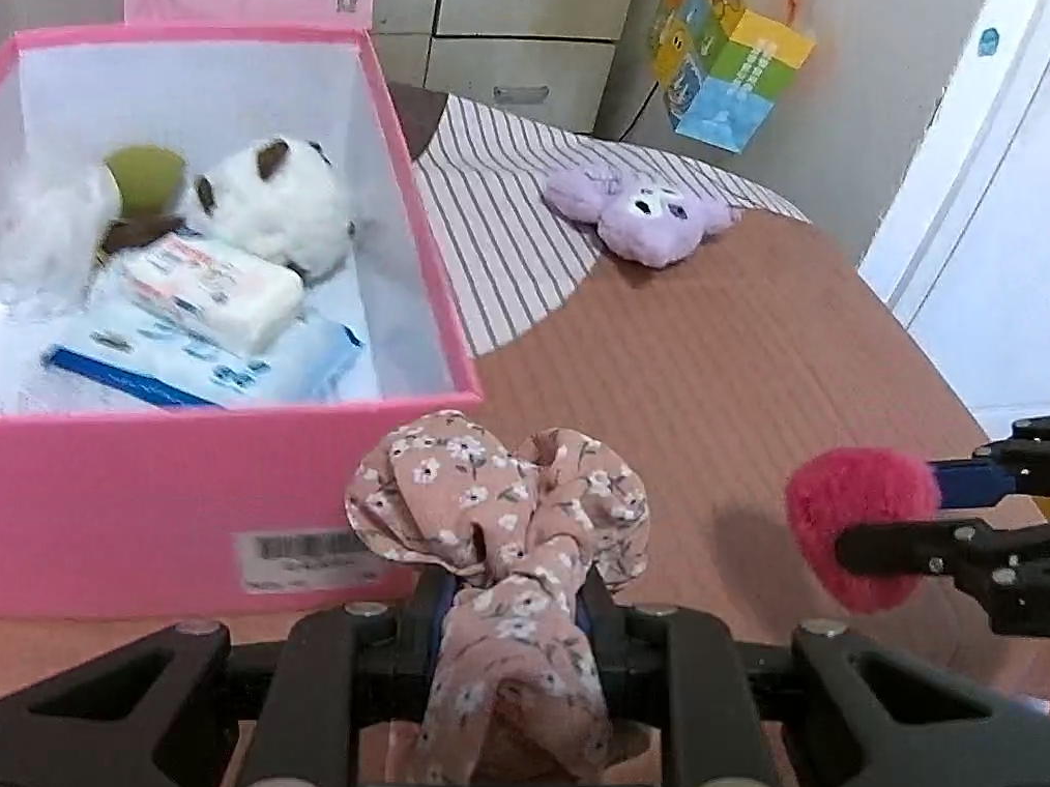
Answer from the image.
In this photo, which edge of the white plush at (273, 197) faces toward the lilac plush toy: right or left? Right
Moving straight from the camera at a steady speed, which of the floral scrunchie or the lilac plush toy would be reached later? The lilac plush toy
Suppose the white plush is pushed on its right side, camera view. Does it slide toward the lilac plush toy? No
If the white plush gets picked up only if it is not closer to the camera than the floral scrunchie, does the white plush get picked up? Yes
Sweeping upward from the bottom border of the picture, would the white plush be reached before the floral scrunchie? No
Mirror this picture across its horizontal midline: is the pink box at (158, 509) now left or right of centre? Left
